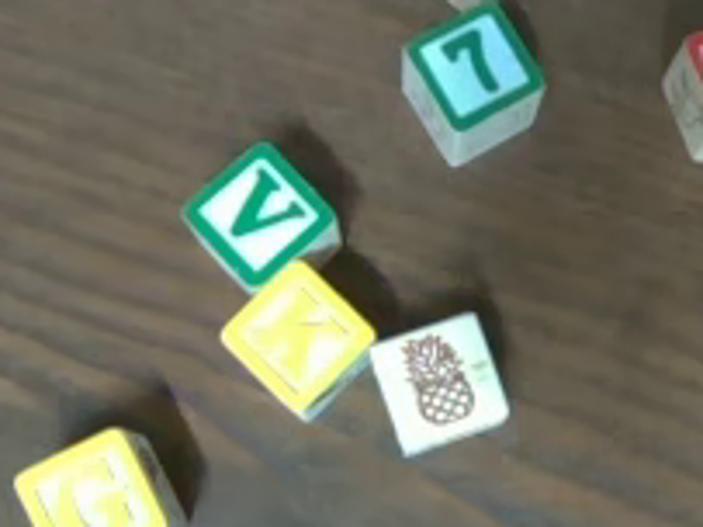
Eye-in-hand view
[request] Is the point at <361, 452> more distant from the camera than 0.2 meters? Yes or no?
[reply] Yes
